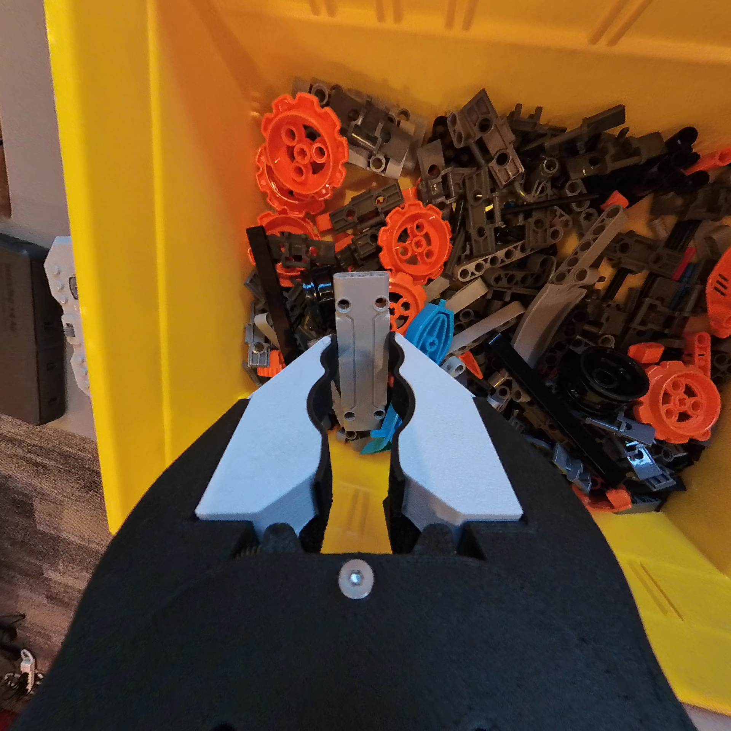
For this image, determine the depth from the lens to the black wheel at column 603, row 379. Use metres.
0.149
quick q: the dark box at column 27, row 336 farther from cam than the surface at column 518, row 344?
yes
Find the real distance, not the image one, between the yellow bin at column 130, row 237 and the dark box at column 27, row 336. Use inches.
7.0
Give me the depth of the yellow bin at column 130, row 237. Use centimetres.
10.3
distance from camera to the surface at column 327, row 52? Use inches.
4.8
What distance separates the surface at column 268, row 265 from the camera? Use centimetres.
15.1
